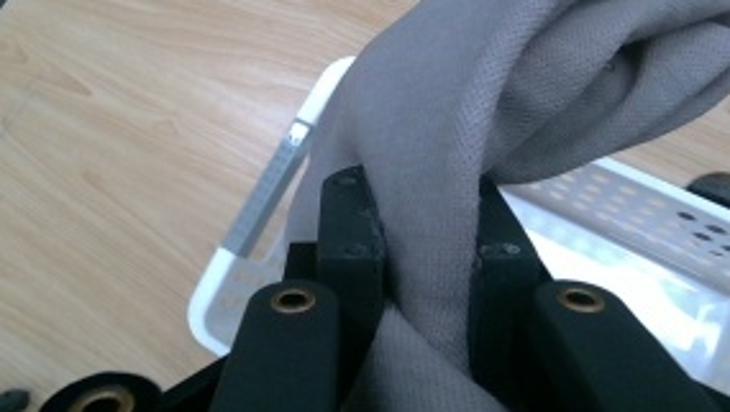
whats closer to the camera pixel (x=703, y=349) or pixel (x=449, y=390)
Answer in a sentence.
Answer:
When pixel (x=703, y=349) and pixel (x=449, y=390) are compared by distance to the camera, the closer is pixel (x=449, y=390).
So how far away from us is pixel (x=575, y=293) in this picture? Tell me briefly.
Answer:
The camera is separated from pixel (x=575, y=293) by 7.5 centimetres.
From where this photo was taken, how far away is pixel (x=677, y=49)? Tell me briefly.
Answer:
Pixel (x=677, y=49) is at a depth of 10.9 centimetres.
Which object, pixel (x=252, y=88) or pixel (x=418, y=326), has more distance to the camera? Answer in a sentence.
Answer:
Of pixel (x=252, y=88) and pixel (x=418, y=326), the one sitting further away is pixel (x=252, y=88).
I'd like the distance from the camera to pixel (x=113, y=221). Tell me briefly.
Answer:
Pixel (x=113, y=221) has a depth from the camera of 39.1 centimetres.
